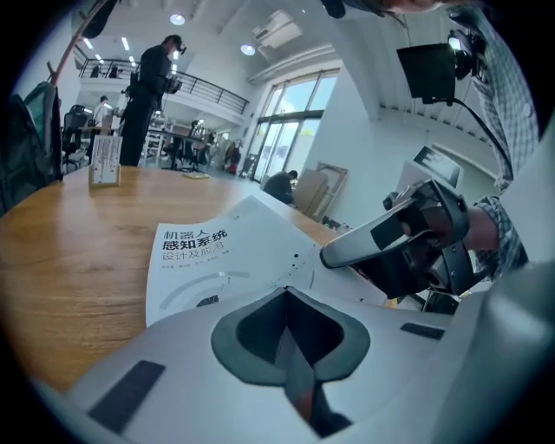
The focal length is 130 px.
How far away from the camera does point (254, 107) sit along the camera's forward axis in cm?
414.7

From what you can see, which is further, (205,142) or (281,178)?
(281,178)

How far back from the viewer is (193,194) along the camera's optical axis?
0.373 m

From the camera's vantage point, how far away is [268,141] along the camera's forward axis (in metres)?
4.162

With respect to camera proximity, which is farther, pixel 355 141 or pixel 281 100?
pixel 281 100

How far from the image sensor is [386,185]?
191.0 cm

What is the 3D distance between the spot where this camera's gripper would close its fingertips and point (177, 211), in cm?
29.3

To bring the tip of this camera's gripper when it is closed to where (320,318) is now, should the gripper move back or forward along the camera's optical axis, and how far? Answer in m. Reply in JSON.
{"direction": "back", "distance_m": 0.045}

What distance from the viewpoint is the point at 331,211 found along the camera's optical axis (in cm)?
256.6

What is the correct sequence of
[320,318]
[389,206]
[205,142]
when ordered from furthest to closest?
[205,142] > [389,206] > [320,318]

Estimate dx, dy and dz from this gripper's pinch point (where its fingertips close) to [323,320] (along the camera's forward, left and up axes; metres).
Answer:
(-0.047, -0.015, -0.002)

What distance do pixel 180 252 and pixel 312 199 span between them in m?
2.697

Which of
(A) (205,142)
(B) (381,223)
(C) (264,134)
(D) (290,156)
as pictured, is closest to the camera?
(B) (381,223)

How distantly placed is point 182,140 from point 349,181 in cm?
274.2

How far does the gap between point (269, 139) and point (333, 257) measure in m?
5.022

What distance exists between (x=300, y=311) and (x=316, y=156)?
3223mm

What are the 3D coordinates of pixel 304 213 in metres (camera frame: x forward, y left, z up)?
(2.744, -0.462, 0.185)

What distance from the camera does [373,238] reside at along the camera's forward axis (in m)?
0.097

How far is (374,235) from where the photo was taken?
0.097m

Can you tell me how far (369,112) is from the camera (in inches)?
67.62

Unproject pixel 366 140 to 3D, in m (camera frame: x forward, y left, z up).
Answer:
(2.046, -1.603, 1.574)

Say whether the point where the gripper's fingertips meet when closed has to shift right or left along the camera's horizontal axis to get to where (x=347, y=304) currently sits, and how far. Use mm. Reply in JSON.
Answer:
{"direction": "right", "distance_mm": 33}

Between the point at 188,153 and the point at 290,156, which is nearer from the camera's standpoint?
the point at 188,153

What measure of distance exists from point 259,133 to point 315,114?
232.4 cm

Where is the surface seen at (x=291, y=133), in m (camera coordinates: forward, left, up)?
(3.523, -0.267, 2.703)

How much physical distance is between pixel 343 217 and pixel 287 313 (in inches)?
102.34

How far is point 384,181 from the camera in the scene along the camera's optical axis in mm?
1924
